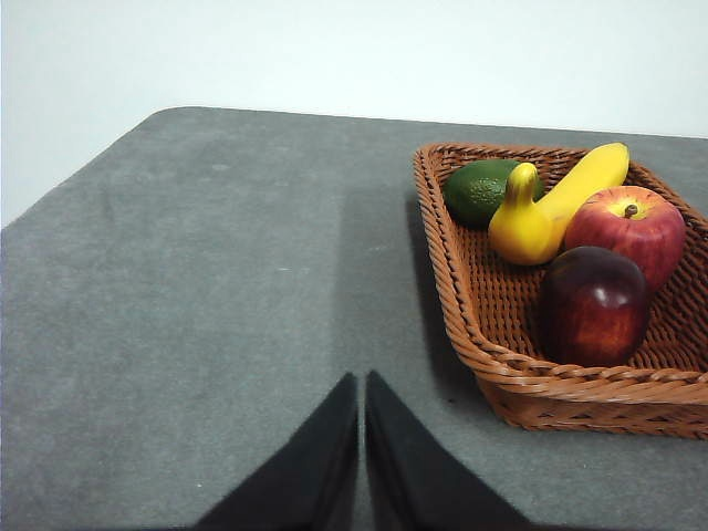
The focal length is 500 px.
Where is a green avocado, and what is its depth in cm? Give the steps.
Pixel: (480, 189)
Edges: (458, 222), (489, 159)
Span in pixels = sqrt((489 - 458)^2 + (222 - 159)^2) = 70 px
Actual span ≈ 5.6 cm
Distance = focal length * actual span / span in pixels = 500 * 5.6 / 70 = 40.0 cm
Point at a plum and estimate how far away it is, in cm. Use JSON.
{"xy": [593, 305], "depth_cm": 25.5}
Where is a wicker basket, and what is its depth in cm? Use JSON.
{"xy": [520, 383], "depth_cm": 21.0}
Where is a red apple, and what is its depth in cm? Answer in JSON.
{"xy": [628, 229], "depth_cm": 30.5}
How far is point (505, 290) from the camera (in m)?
0.348
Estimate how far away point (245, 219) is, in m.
0.434
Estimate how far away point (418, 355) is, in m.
0.302
